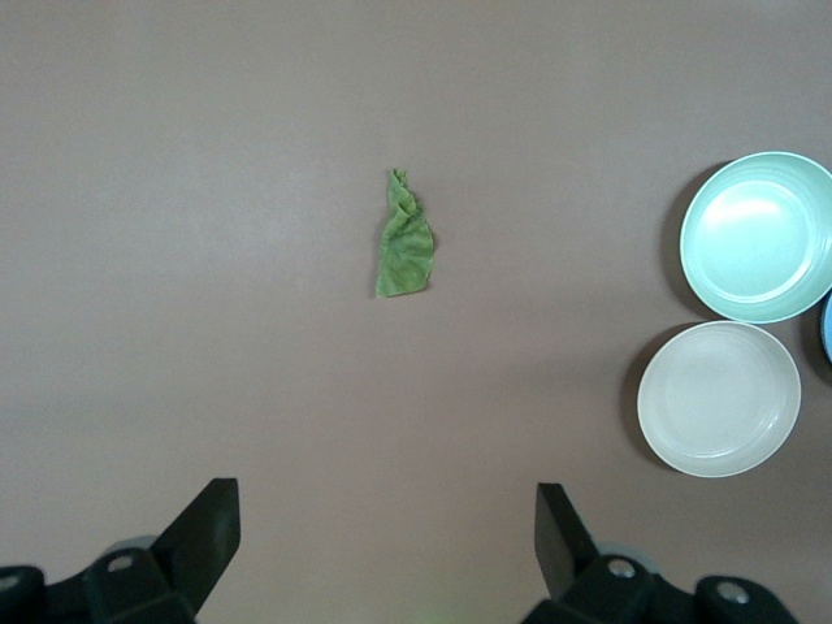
**Question:** More than 400 millimetres wide: is that true of the beige plate?
**Answer:** No

**Question:** Can you tell how far the beige plate is from the camera (mm)?
**Answer:** 625 millimetres

**Question:** What's the distance to the lettuce from the camera position (mm)?
**Answer:** 603 millimetres

